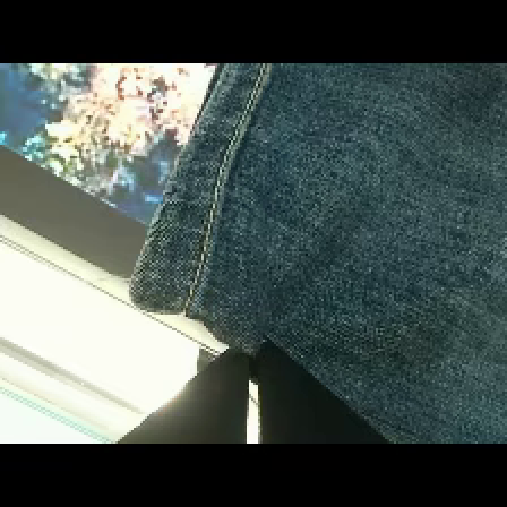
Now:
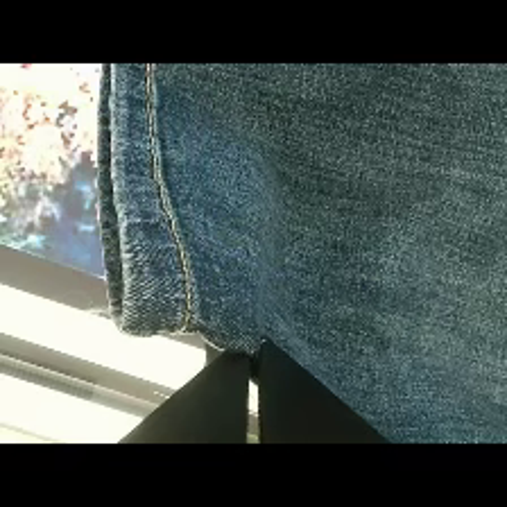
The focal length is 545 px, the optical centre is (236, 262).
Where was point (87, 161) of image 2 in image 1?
[170, 139]
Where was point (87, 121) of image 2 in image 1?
[177, 100]
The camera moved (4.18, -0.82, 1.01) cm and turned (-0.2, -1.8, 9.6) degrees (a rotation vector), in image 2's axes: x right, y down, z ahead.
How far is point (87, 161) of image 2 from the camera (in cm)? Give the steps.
Match in image 1: (170, 139)
Lens distortion: small
With the camera's turn undone = (170, 139) rotated by (0.2, 1.8, -9.6) degrees = (168, 149)
Parallax in x = 168 - 87 = 81 px
Pixels from centre = 168 - 236 = -68 px
Depth = (focal length * move right - pixels from centre * move ahead) / parallax = (545 * 4.18 - (-68) * 1.01) / 81 = (2278.1 - (-68.68)) / 81 = 2346.78 / 81 = 29.0 cm
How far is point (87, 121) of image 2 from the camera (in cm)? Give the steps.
Match in image 1: (177, 100)
Lens distortion: small
With the camera's turn undone = (177, 100) rotated by (0.2, 1.8, -9.6) degrees = (168, 109)
Parallax in x = 168 - 87 = 81 px
Pixels from centre = 168 - 236 = -68 px
Depth = (focal length * move right - pixels from centre * move ahead) / parallax = (545 * 4.18 - (-68) * 1.01) / 81 = (2278.1 - (-68.68)) / 81 = 2346.78 / 81 = 29.0 cm
